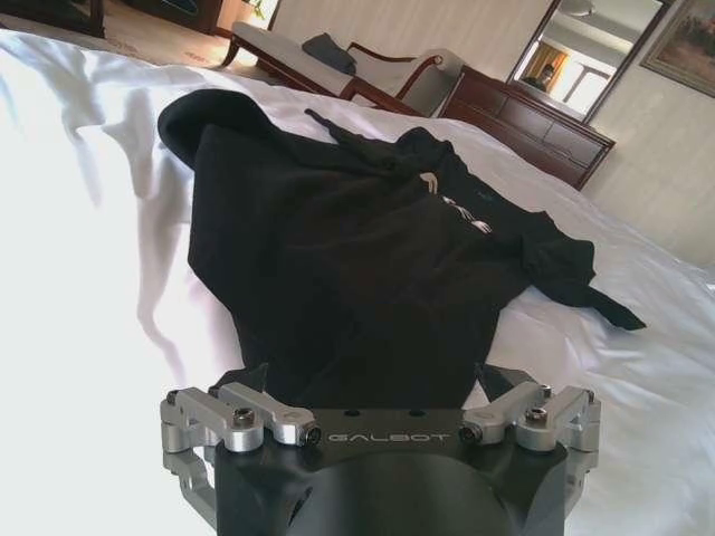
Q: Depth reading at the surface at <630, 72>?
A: 3.03 m.
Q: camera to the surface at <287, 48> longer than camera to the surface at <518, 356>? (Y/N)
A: Y.
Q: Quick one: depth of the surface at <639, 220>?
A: 3.19 m.
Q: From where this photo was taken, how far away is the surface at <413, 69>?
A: 3.04 m.
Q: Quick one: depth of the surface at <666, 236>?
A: 3.14 m.
